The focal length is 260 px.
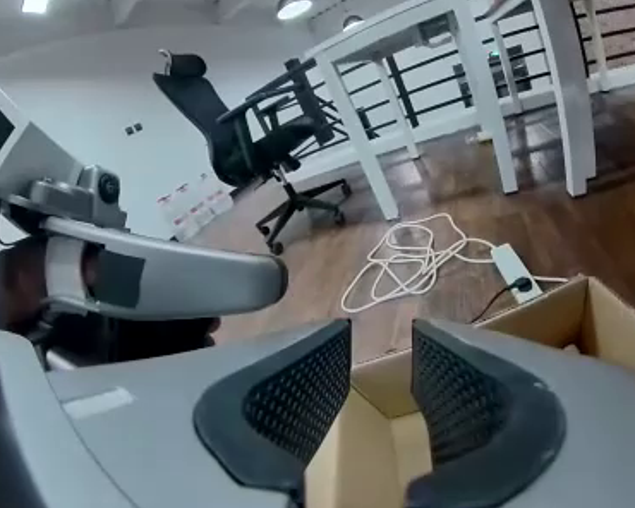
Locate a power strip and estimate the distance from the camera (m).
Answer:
(514, 268), 0.509 m

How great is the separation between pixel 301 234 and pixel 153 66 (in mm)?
3060

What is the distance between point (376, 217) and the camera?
1150mm

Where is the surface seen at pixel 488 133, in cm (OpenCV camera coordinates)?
(96.0, -66.2, 113.5)

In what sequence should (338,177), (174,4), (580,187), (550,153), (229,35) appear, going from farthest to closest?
(229,35), (174,4), (338,177), (550,153), (580,187)

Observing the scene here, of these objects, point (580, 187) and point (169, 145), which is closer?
point (580, 187)

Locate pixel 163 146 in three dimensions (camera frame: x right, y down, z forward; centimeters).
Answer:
(-183.6, -113.4, 271.9)

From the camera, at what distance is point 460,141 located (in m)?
1.36

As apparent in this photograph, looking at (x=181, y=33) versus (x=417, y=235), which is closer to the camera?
(x=417, y=235)

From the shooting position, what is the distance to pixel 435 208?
37.56 inches

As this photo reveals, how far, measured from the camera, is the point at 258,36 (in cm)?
367.7

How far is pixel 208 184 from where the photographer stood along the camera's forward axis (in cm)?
302.4

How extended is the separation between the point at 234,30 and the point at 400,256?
15.469 feet

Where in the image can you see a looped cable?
(417, 249)

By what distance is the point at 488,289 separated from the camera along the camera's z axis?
561mm

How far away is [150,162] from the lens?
8.594ft

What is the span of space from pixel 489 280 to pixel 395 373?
0.39m

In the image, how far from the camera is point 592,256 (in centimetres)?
41.1

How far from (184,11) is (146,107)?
1.70 meters
